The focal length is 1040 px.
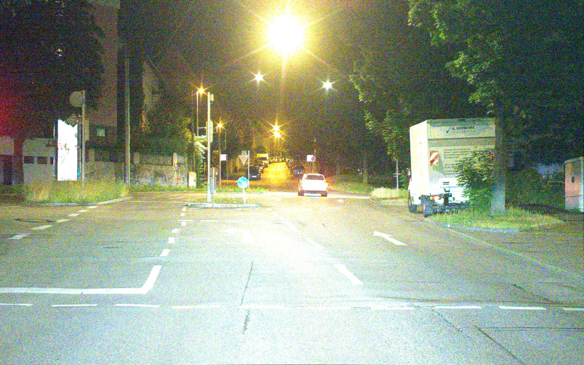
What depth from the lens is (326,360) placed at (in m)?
8.49

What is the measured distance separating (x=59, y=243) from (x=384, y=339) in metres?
11.9

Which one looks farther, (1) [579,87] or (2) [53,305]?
(1) [579,87]

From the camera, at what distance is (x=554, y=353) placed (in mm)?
8774

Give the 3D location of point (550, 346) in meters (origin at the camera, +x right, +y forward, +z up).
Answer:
(2.27, 9.07, -1.45)

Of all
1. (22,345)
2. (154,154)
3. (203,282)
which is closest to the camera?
(22,345)

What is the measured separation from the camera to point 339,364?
8.31 meters

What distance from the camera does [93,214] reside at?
1212 inches

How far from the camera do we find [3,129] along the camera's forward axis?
53104 millimetres

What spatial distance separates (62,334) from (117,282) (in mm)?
4166

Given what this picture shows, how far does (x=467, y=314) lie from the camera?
1123cm

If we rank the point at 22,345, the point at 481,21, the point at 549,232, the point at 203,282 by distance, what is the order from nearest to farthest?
the point at 22,345 → the point at 203,282 → the point at 549,232 → the point at 481,21

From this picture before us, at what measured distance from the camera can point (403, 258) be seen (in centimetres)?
1819

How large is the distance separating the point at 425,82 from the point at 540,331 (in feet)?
108

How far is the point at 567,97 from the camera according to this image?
26190 mm

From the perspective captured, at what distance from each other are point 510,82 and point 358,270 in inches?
525

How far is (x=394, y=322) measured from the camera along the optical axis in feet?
34.9

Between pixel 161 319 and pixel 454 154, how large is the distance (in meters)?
22.0

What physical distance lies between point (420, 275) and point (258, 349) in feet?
22.8

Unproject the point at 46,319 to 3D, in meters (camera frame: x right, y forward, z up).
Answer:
(-2.44, 10.43, -1.40)

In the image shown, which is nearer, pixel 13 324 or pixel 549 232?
pixel 13 324

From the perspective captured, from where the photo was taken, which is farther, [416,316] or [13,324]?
[416,316]

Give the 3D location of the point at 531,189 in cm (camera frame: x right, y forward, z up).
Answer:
(976, 4208, -42)
